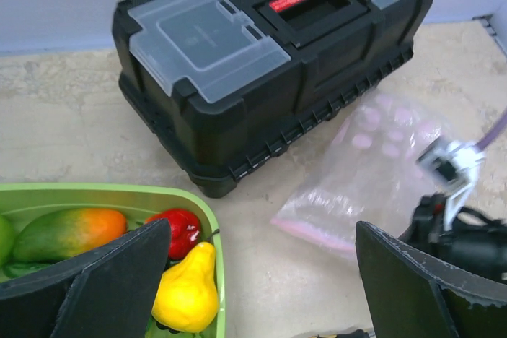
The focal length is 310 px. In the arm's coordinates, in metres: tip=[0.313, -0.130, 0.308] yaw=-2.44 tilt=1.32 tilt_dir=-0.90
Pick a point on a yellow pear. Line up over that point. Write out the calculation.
Yellow pear: pixel (184, 308)
Where the gripper would land: (239, 295)
Offset right in the picture ≈ -0.054 m
Offset up in the picture ≈ -0.025 m
Picture right, in the arm's axes = (cos(yaw), sin(yaw)) = (cos(-2.44), sin(-2.44)) = (-0.764, -0.645)
Picture up, in the arm's axes = (-sin(yaw), cos(yaw)) = (0.645, -0.764)
Move = offset right × picture right + offset up × picture up = -0.054 × (-0.764, -0.645) + (-0.025) × (0.645, -0.764) = (0.025, 0.054) m
Goal = tip + move = (0.313, -0.130) + (0.025, 0.054) = (0.338, -0.076) m
Distance to move = √(0.025² + 0.054²) = 0.060 m
Lined up before the move (within 0.02 m)? 0.060 ≥ 0.02, so no
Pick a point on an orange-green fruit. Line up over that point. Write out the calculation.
Orange-green fruit: pixel (68, 231)
Where the gripper would land: (239, 295)
Offset right in the picture ≈ -0.204 m
Offset up in the picture ≈ 0.058 m
Picture right, in the arm's axes = (cos(yaw), sin(yaw)) = (cos(-2.44), sin(-2.44)) = (-0.764, -0.645)
Picture up, in the arm's axes = (-sin(yaw), cos(yaw)) = (0.645, -0.764)
Move = offset right × picture right + offset up × picture up = -0.204 × (-0.764, -0.645) + 0.058 × (0.645, -0.764) = (0.193, 0.087) m
Goal = tip + move = (0.313, -0.130) + (0.193, 0.087) = (0.506, -0.043) m
Distance to move = √(0.193² + 0.087²) = 0.212 m
Lined up before the move (within 0.02 m)? 0.212 ≥ 0.02, so no
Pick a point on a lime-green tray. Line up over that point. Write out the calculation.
Lime-green tray: pixel (24, 200)
Where the gripper would land: (239, 295)
Offset right in the picture ≈ -0.262 m
Offset up in the picture ≈ 0.092 m
Picture right, in the arm's axes = (cos(yaw), sin(yaw)) = (cos(-2.44), sin(-2.44)) = (-0.764, -0.645)
Picture up, in the arm's axes = (-sin(yaw), cos(yaw)) = (0.645, -0.764)
Move = offset right × picture right + offset up × picture up = -0.262 × (-0.764, -0.645) + 0.092 × (0.645, -0.764) = (0.260, 0.099) m
Goal = tip + move = (0.313, -0.130) + (0.260, 0.099) = (0.573, -0.031) m
Distance to move = √(0.260² + 0.099²) = 0.278 m
Lined up before the move (within 0.02 m)? 0.278 ≥ 0.02, so no
